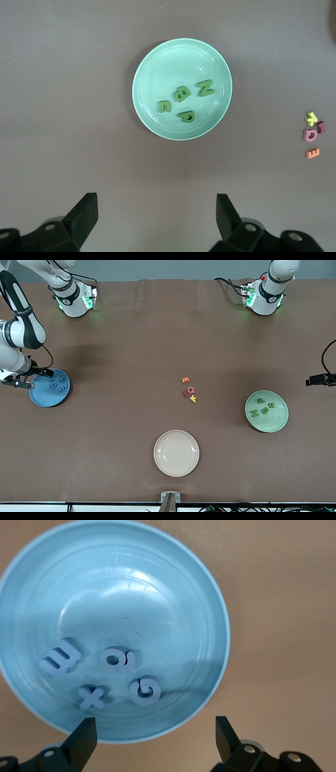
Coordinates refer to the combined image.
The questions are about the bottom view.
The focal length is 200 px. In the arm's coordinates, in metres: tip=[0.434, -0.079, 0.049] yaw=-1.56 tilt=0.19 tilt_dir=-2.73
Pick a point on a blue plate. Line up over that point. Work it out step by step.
Blue plate: pixel (173, 588)
Going straight down, the gripper lands at: (154, 692)
Offset right in the picture: about 0.020 m
Offset up in the picture: about 0.102 m
Picture right, in the arm's axes = (cos(yaw), sin(yaw)) = (cos(-1.56), sin(-1.56)) = (0.011, -1.000)
Picture up, in the arm's axes = (-sin(yaw), cos(yaw)) = (1.000, 0.011)
Move = offset right * picture right + offset up * picture up = 0.020 * (0.011, -1.000) + 0.102 * (1.000, 0.011) = (0.102, -0.019) m
New position = tip + move = (0.434, -0.079) + (0.102, -0.019) = (0.536, -0.098) m
Distance to move = sqrt(0.102^2 + (-0.019)^2) = 0.104 m
Already lined up (within 0.02 m)? 0.104 >= 0.02, so no
